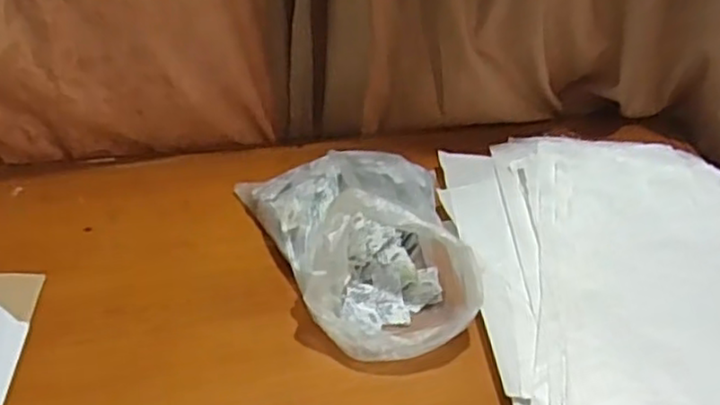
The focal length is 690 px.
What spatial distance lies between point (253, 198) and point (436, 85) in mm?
261

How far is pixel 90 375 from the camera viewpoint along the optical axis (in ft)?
1.958

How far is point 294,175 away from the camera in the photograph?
746mm

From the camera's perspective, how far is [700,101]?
0.899m

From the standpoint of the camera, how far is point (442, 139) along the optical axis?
876 millimetres

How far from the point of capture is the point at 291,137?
867 mm

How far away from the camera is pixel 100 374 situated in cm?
59.9

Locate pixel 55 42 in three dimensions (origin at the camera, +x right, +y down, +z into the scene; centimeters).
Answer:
(-29.4, -15.4, 67.9)

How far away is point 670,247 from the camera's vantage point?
71.7 cm

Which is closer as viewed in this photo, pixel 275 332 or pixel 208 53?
pixel 275 332

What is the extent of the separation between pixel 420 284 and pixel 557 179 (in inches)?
8.67

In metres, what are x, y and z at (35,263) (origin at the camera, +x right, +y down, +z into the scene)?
(-0.318, 0.060, 0.685)

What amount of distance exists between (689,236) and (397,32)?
39.0cm

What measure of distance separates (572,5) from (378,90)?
243 millimetres

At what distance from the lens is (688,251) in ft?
2.334

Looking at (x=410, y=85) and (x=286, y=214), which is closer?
(x=286, y=214)

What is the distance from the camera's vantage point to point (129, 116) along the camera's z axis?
76.8cm

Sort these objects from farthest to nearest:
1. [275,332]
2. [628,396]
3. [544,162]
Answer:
[544,162] > [275,332] > [628,396]

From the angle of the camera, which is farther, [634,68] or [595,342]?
[634,68]

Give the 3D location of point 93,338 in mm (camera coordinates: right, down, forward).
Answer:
(-238, 122, 625)

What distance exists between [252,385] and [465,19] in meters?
0.442

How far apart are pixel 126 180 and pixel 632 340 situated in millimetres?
560

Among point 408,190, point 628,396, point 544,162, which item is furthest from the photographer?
point 544,162
